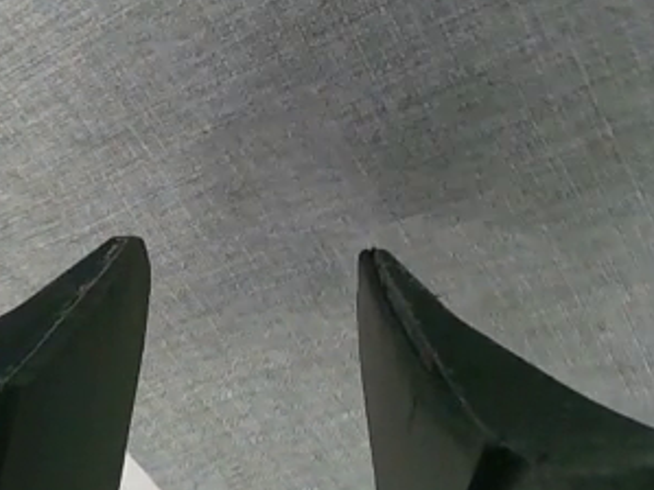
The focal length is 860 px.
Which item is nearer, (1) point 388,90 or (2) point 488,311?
(1) point 388,90

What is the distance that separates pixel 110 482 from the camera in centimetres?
12.8

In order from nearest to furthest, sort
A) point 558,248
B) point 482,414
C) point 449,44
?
1. point 482,414
2. point 449,44
3. point 558,248

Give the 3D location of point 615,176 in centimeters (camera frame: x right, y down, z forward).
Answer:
(5.1, -1.2, 15.4)

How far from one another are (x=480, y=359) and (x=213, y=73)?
0.084m

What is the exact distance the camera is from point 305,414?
0.675 feet

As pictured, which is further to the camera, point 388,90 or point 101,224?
point 101,224

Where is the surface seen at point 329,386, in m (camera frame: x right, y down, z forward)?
(0.000, 0.031, 0.198)

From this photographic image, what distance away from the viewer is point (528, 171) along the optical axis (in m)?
0.157

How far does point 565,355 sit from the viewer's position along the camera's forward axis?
0.181m

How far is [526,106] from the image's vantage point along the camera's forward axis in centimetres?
14.9

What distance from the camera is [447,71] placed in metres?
0.148

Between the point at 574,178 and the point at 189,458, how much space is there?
122 millimetres

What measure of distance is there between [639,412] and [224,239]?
3.68 inches

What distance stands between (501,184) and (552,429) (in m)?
0.089

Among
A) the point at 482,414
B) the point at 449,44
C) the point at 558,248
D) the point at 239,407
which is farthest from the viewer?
the point at 239,407

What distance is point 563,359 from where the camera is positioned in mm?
181

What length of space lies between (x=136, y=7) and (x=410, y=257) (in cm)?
7.1

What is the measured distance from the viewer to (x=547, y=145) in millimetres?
153

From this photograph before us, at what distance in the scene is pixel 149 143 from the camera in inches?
6.62

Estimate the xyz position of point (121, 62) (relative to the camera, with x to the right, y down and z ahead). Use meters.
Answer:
(-0.039, -0.034, 0.158)

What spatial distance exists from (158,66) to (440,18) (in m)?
0.053

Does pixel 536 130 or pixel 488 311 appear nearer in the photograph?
pixel 536 130
